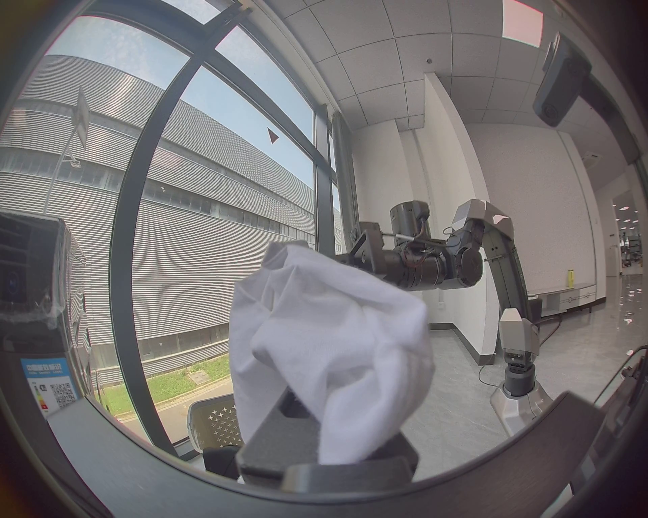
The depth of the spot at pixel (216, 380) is 60cm.
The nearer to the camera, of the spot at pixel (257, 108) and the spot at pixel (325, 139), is the spot at pixel (257, 108).
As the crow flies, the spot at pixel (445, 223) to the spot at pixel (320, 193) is 162cm.
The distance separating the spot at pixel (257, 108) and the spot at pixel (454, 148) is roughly 177cm.
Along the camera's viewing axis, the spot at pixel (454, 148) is 126cm out.
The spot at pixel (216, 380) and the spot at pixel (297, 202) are 133cm apart.
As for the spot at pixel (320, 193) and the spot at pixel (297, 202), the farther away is the spot at pixel (320, 193).
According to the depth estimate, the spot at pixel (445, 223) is 195cm from the camera.
